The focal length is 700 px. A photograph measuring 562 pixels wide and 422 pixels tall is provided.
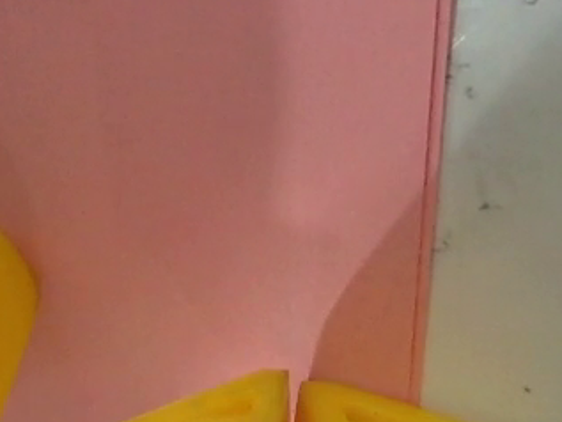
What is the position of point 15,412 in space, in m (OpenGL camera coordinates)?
(-0.045, -0.034, -0.123)

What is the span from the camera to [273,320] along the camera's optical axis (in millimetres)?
92

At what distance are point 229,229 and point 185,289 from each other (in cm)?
1.3

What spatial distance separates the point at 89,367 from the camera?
113 mm

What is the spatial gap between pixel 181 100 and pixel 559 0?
48 millimetres

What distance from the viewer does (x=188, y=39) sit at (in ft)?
0.276

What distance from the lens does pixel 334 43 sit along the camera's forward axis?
0.239ft

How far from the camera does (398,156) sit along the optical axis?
73mm

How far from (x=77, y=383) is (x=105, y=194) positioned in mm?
35

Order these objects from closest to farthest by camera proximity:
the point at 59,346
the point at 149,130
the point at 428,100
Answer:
1. the point at 428,100
2. the point at 149,130
3. the point at 59,346

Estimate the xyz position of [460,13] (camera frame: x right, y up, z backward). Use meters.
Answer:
(0.017, 0.019, -0.064)

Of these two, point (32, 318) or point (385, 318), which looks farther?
point (32, 318)

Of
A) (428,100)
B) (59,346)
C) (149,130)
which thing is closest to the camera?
(428,100)

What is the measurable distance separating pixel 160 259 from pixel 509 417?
50 millimetres

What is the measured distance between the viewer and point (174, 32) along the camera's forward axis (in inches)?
3.35

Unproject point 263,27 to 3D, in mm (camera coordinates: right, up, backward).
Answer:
(-2, 21, -78)

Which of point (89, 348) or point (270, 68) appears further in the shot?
point (89, 348)

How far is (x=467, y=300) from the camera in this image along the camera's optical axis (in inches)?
2.91

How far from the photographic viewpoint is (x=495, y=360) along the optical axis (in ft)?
0.243

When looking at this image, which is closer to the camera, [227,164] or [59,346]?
[227,164]

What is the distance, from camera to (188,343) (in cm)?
10.1
